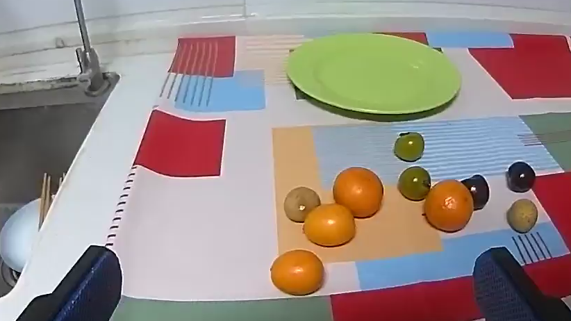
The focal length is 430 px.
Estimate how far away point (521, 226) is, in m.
0.31
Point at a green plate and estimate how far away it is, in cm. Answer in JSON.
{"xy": [358, 72], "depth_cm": 54.6}
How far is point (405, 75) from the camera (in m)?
0.54
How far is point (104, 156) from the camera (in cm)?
41.0
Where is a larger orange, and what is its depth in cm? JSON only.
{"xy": [447, 207], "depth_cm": 31.0}
